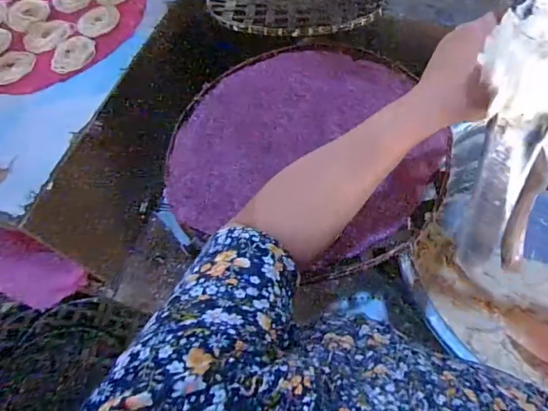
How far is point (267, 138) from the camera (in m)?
0.590
